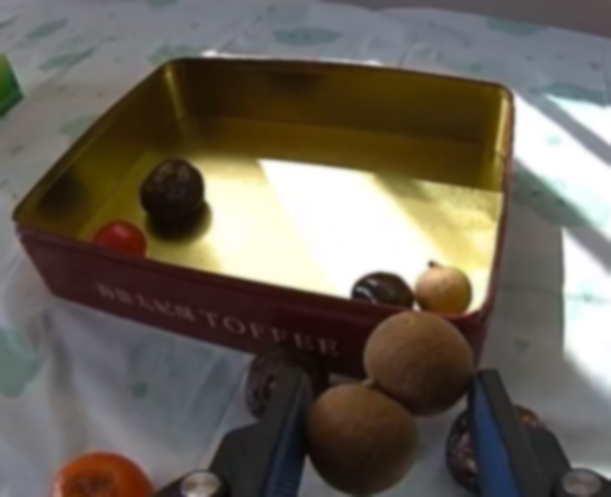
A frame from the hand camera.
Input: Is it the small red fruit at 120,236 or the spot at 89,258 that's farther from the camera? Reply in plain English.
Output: In this photo, of the small red fruit at 120,236 and the spot at 89,258, the more distant one is the small red fruit at 120,236.
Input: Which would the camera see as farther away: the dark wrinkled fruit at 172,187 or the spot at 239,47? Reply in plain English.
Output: Of the dark wrinkled fruit at 172,187 and the spot at 239,47, the one farther from the camera is the spot at 239,47.
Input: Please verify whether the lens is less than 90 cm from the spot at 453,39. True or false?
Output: true
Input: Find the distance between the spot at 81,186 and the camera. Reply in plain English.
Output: From where the picture was taken, the spot at 81,186 is about 29.3 cm away.
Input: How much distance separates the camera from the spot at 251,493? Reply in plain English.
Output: Relative to the camera, the spot at 251,493 sits at a depth of 7.8 cm.
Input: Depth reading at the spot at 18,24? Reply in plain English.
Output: The distance from the camera to the spot at 18,24 comes out to 66.2 cm.
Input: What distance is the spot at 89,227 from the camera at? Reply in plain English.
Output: In this image, the depth of the spot at 89,227 is roughly 30.4 cm.
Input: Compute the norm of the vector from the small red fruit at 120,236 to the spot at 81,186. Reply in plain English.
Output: The actual distance between the small red fruit at 120,236 and the spot at 81,186 is close to 6.1 cm.
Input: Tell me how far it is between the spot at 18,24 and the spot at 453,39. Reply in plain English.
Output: The direct distance between the spot at 18,24 and the spot at 453,39 works out to 63.7 cm.
